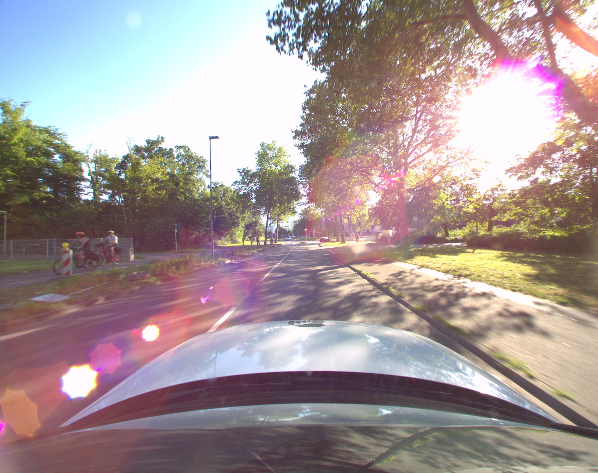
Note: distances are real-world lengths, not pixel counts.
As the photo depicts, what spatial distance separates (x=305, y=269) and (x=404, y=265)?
15.7ft

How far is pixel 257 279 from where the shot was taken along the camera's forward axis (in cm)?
774

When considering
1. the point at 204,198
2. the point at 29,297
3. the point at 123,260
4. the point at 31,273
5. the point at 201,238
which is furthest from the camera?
the point at 204,198

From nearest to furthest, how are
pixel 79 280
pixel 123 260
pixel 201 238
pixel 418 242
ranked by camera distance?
pixel 79 280 → pixel 123 260 → pixel 418 242 → pixel 201 238

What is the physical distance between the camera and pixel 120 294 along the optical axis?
248 inches

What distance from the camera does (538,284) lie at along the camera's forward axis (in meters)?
5.71

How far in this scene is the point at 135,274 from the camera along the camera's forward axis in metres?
7.62

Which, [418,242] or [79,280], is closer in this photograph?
[79,280]

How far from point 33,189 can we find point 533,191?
51.4m

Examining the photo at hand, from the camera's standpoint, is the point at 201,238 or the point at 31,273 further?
the point at 201,238

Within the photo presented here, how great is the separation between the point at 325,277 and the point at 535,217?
16.6 metres

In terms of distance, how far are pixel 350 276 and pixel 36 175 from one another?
124 feet

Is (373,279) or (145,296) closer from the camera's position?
(145,296)

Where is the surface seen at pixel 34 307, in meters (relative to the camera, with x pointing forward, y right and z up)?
(4.56, -5.47, -1.46)

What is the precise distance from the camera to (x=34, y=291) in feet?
18.9

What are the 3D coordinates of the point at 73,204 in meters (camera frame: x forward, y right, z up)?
(27.98, -28.70, 3.77)

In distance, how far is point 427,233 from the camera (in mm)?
29802

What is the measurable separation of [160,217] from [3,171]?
16412 mm

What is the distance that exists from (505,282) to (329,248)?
21.4 meters

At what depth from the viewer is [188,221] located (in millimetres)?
32801

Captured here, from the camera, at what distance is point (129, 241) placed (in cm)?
1575

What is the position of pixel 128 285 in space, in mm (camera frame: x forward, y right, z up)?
(6766, -5293, -1497)

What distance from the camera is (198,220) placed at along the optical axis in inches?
1343
